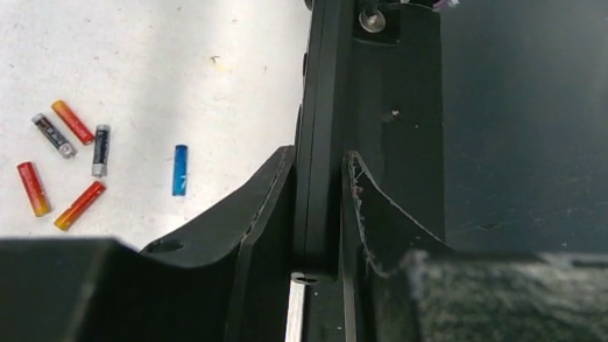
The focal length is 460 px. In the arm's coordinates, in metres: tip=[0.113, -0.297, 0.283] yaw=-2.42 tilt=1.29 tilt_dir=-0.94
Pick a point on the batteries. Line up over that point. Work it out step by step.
Batteries: at (54, 134)
Where the gripper would land: (317, 160)
Error right in the image ~ -0.152 m
Error up in the image ~ 0.074 m
Image right, in the arm's axes = (cos(yaw), sin(yaw)) = (cos(-2.42), sin(-2.42)) = (-0.751, -0.661)
Image up, in the arm's axes = (-sin(yaw), cos(yaw)) = (0.661, -0.751)
Move = error right * image right + error up * image up = -0.152 * (-0.751, -0.661) + 0.074 * (0.661, -0.751) = (0.163, 0.045) m
Target = tip + move = (0.113, -0.297) + (0.163, 0.045) = (0.276, -0.252) m
Length of the move = sqrt(0.163**2 + 0.045**2) = 0.169 m
Lined up already (within 0.02 m)? 0.169 >= 0.02, so no
